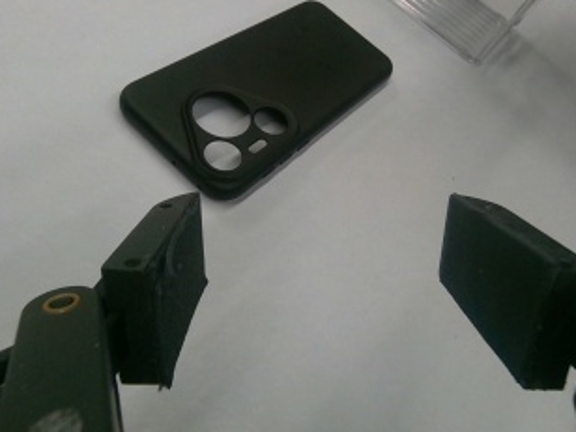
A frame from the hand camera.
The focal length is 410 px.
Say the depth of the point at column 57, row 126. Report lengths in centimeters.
18.4 centimetres
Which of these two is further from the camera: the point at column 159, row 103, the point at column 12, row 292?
the point at column 159, row 103
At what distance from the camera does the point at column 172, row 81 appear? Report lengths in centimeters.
20.3 centimetres
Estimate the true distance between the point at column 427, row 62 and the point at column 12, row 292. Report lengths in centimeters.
28.9 centimetres
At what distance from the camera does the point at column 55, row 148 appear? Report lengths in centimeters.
17.8 centimetres
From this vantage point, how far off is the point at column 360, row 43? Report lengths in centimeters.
26.6 centimetres
